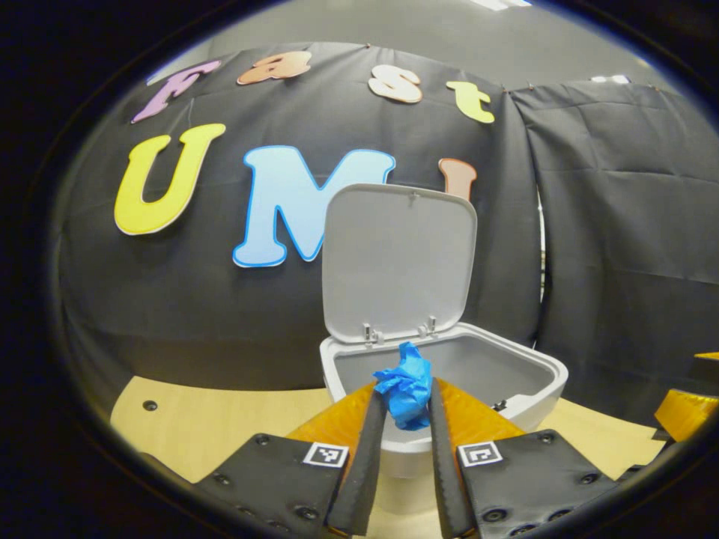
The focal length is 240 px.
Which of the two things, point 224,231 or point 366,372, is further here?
point 224,231

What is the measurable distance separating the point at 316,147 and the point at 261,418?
0.776 m

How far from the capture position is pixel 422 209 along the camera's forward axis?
298 millimetres

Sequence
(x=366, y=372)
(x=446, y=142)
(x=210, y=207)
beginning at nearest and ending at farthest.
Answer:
(x=366, y=372) → (x=210, y=207) → (x=446, y=142)

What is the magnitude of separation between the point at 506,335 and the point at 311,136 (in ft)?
3.395

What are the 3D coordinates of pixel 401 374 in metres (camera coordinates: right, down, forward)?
(0.022, 0.069, 0.124)

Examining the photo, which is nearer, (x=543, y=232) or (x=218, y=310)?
(x=218, y=310)

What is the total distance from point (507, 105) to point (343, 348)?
1388 millimetres

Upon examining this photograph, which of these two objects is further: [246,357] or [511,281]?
[511,281]

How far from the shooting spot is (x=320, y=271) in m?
0.591

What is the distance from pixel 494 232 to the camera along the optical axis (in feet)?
2.516

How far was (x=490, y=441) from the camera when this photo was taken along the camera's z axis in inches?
2.13

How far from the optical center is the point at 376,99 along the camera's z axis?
0.588 meters

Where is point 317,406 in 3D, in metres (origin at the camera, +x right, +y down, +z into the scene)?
(-0.122, 0.385, 0.504)

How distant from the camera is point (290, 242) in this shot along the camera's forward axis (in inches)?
21.84

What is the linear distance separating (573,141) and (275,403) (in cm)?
152.2

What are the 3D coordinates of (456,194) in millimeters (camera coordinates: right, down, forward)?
(316, -293, 721)

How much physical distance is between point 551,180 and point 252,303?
1189mm

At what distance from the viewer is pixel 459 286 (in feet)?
1.098

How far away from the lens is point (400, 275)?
30.4 centimetres

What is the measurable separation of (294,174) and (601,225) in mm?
1031

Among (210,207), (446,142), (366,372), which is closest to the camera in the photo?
(366,372)

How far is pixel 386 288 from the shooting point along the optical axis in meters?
0.302
